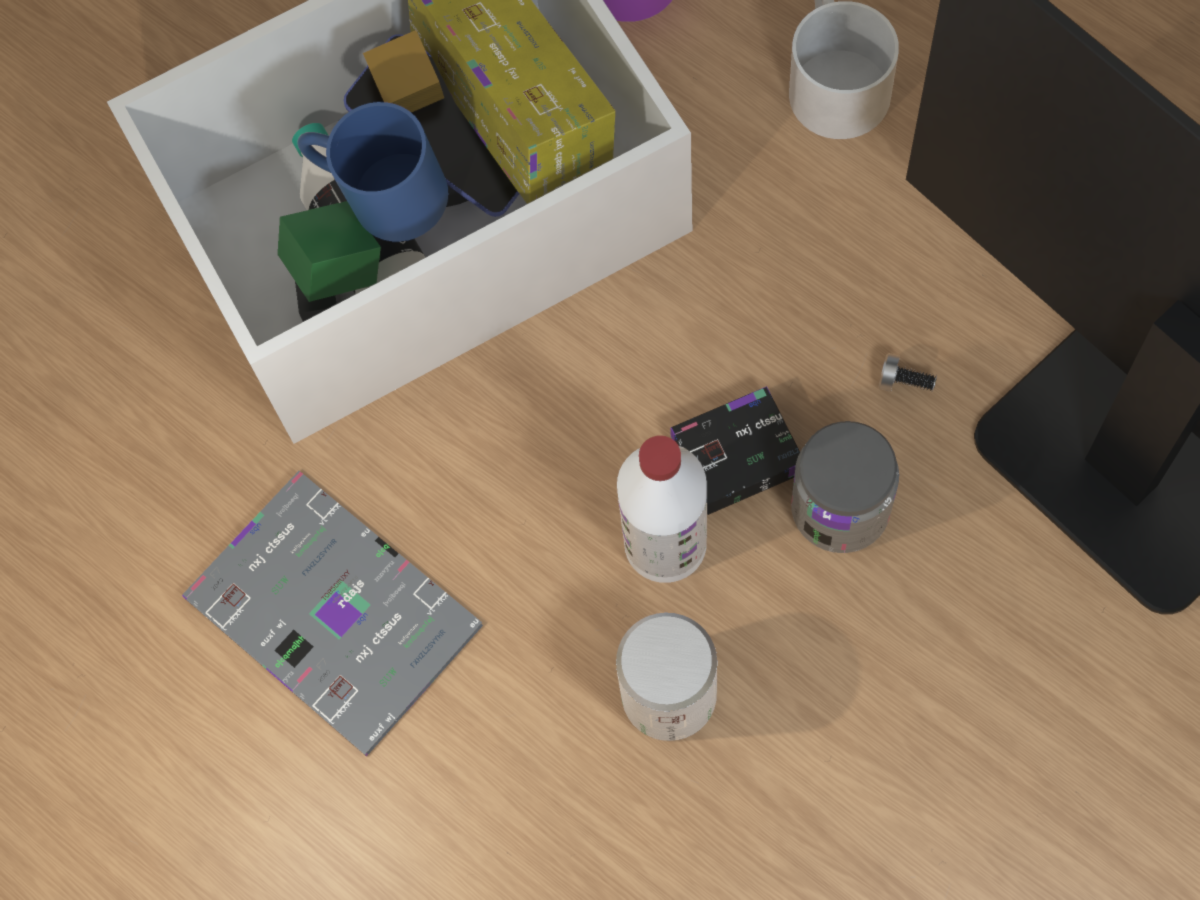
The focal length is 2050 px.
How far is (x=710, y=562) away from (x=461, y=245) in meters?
0.322

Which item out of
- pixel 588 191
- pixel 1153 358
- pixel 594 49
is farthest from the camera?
pixel 594 49

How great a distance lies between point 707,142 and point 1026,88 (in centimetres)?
45.3

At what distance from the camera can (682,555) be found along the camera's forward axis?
1571mm

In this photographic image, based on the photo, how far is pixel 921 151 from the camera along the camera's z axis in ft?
5.062

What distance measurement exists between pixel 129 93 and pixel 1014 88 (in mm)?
694

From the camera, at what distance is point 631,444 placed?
167.1cm

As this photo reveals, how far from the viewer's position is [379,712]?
159.5 centimetres

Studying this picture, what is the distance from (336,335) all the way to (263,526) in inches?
7.47

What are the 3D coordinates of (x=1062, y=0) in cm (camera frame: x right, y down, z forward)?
(40.6, -39.4, 179.5)

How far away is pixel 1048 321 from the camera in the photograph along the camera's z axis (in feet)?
5.547

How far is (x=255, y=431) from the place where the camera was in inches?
66.61

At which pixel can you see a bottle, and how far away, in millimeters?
(663, 510), 1484 millimeters

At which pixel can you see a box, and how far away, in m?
(518, 89), 1.579 m

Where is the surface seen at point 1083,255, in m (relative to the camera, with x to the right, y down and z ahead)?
(0.344, -0.138, 1.456)

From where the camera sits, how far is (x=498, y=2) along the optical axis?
1.626m

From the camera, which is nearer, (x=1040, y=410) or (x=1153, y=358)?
(x=1153, y=358)

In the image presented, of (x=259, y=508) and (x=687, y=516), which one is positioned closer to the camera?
(x=687, y=516)

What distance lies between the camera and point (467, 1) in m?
1.626
